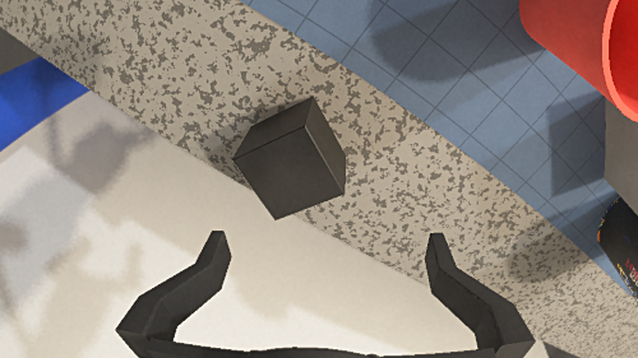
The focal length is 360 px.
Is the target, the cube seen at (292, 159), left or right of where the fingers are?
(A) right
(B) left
B

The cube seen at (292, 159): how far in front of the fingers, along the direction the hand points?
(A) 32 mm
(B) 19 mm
A

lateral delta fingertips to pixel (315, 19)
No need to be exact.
left 8 mm

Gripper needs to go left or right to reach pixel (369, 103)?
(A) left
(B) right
B

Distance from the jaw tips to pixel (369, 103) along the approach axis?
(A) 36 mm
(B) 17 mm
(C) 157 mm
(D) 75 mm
D

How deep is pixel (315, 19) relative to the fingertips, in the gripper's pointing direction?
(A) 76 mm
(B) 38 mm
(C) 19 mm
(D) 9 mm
A

